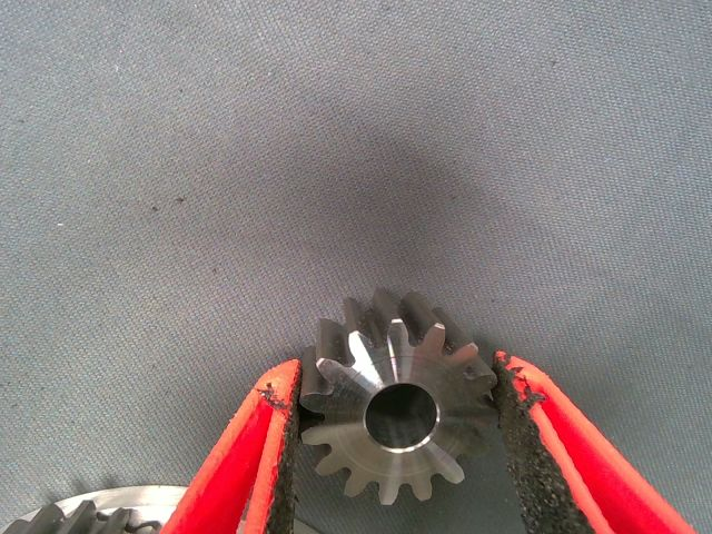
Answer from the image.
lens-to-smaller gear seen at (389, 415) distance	90 mm.
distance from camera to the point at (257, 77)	99 mm.
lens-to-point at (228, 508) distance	65 mm.
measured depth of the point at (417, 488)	91 mm.
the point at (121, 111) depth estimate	97 mm.
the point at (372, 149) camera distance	105 mm.
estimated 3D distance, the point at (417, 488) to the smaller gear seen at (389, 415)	17 mm.
